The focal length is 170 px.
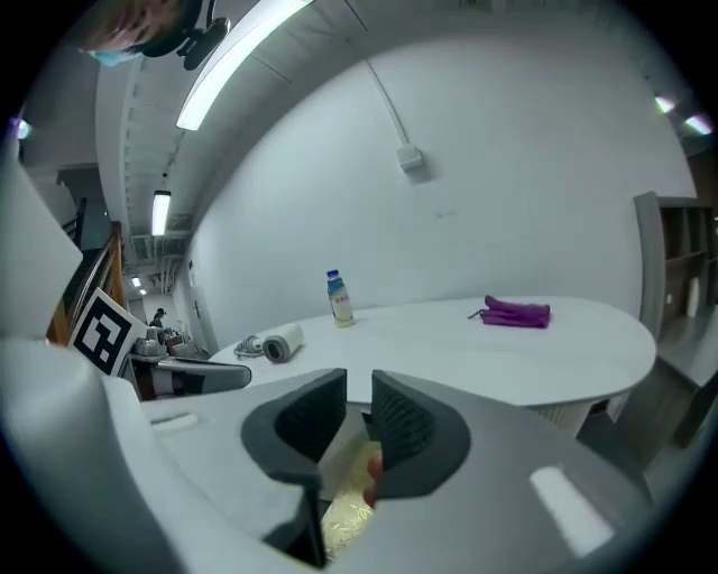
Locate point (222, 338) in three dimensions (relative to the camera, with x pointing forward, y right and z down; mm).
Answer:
(1951, -1943, 729)

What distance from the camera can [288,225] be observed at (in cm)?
95.5

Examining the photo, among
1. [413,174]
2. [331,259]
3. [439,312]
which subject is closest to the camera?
[439,312]

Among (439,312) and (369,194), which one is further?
(369,194)

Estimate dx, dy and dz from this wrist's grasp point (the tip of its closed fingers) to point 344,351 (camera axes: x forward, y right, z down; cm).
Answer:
(28.2, -3.0, 10.2)

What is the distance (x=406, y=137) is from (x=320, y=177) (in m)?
0.47

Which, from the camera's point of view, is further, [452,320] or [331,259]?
[331,259]

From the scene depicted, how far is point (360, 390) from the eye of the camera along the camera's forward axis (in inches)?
9.43

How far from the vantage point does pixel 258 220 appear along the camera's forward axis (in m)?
1.10

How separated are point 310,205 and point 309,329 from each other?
2.136 ft

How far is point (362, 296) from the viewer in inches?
31.67

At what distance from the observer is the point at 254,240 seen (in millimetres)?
1156

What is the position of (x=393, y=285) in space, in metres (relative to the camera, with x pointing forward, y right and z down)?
(0.727, 0.142, -0.005)

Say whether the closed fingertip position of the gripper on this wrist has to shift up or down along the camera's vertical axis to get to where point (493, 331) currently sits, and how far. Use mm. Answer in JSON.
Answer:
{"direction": "down", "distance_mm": 42}

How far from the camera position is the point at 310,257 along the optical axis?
3.000ft

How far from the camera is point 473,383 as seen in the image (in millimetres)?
188

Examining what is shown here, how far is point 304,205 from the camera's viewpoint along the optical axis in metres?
0.88

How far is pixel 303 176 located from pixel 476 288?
103.5cm

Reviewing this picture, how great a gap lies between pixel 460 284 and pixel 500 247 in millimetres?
206

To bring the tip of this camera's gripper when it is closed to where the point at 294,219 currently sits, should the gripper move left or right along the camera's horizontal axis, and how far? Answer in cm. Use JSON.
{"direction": "left", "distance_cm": 38.2}

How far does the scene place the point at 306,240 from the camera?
0.91m

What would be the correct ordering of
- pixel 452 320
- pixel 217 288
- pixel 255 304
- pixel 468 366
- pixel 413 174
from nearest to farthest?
pixel 468 366
pixel 452 320
pixel 413 174
pixel 255 304
pixel 217 288

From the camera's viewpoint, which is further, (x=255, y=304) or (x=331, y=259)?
(x=255, y=304)

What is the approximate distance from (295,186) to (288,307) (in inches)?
30.14

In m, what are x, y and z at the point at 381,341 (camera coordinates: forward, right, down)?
(0.404, 0.053, 0.136)

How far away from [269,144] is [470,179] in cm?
133.4

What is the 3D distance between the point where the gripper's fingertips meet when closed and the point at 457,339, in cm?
30.3
